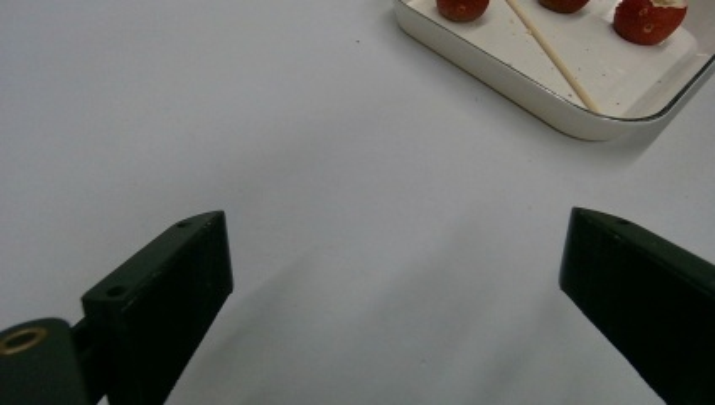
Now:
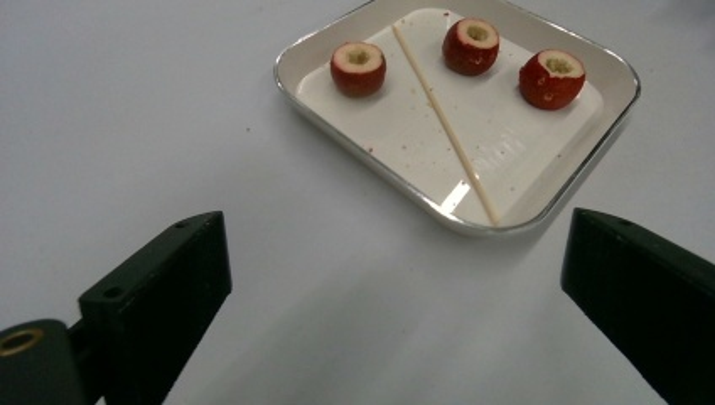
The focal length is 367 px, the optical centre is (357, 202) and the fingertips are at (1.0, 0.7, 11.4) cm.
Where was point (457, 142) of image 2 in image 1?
[559, 63]
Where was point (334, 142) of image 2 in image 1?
[442, 57]
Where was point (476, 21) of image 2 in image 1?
out of view
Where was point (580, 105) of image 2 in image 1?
[674, 44]
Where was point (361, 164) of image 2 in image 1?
[470, 75]
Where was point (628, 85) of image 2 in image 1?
out of view
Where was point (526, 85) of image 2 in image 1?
[624, 18]
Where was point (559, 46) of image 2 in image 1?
out of view
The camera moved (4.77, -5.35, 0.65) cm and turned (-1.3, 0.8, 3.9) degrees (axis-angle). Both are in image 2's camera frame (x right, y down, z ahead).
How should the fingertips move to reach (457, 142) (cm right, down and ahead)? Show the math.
Match in image 1: (559, 63)
Lens distortion: small
With the camera's turn undone = (559, 63) rotated by (1.3, -0.8, -3.9) degrees = (544, 41)
Parallax in y = 41 - 142 = -101 px
Pixels from centre = 41 - 202 = -161 px
Depth = (focal length · move down - pixels from centre · move ahead) / parallax = (367 · (-5.35) - (-161) · 0.65) / (-101) = (-1963.45 - (-104.65)) / (-101) = -1858.8 / (-101) = 18.4 cm
Right of the camera = (x - centre x) · depth / focal length = (457 - 357) · 18.4 / 367 = 5.0 cm
Down from the camera = (y - centre y) · depth / focal length = (142 - 202) · 18.4 / 367 = -3.0 cm
Offset = (right, down, depth) - fingertips = (5.0, -3.0, 18.4) - (1.0, 0.7, 11.4) = (4.0, -3.7, 7.0) cm
Between the fingers? no
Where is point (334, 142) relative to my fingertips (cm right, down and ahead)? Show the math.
Match in image 1: (442, 57)
Lens distortion: small
With the camera's turn undone = (442, 57) rotated by (1.3, -0.8, -3.9) degrees = (427, 42)
Parallax in y = 42 - 142 = -100 px
Pixels from centre = 42 - 202 = -160 px
Depth = (focal length · move down - pixels from centre · move ahead) / parallax = (367 · (-5.35) - (-160) · 0.65) / (-100) = (-1963.45 - (-104)) / (-100) = -1859.45 / (-100) = 18.6 cm
Right of the camera = (x - centre x) · depth / focal length = (334 - 357) · 18.6 / 367 = -1.2 cm
Down from the camera = (y - centre y) · depth / focal length = (142 - 202) · 18.6 / 367 = -3.0 cm
Offset = (right, down, depth) - fingertips = (-1.2, -3.0, 18.6) - (1.0, 0.7, 11.4) = (-2.2, -3.7, 7.2) cm
Between the fingers? no
